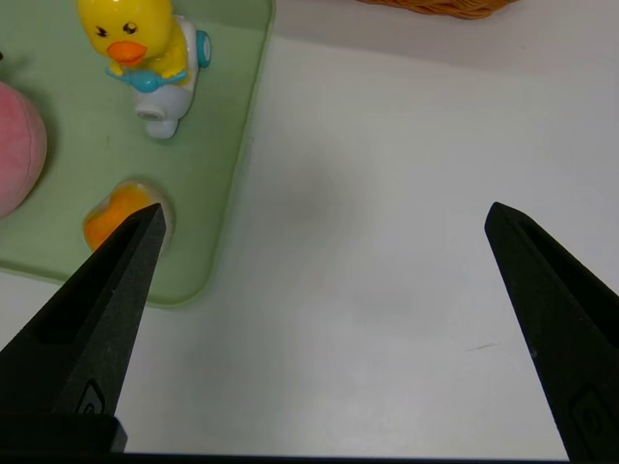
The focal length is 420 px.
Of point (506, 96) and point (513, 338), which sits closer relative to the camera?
point (513, 338)

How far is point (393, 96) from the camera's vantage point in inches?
13.08

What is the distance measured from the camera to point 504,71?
1.102 feet

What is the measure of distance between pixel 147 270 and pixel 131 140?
10.01 inches

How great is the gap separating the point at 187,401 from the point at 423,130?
0.270 meters

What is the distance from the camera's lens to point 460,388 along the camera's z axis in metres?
0.301

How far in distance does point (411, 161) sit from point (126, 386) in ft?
0.891

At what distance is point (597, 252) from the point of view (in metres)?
0.316

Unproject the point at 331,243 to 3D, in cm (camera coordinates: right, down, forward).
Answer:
(1.6, 0.9, 31.5)

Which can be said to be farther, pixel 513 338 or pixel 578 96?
pixel 578 96

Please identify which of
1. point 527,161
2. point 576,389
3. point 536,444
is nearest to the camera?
point 576,389

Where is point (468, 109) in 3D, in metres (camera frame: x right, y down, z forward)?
(0.123, -0.095, 0.331)

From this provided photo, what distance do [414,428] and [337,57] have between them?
28.6cm

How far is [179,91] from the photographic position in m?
0.292

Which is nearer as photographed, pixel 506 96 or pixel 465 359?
pixel 465 359

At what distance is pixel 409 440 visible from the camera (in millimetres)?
296

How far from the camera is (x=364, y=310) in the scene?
0.308 meters

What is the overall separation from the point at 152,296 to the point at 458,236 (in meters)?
0.232

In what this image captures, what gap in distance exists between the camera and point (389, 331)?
306 millimetres

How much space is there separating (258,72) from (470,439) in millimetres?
313

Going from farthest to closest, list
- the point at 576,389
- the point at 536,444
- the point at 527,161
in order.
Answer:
the point at 527,161 → the point at 536,444 → the point at 576,389

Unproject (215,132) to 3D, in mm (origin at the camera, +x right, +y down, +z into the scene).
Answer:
(-74, -78, 324)

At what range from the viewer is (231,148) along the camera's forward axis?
1.059ft
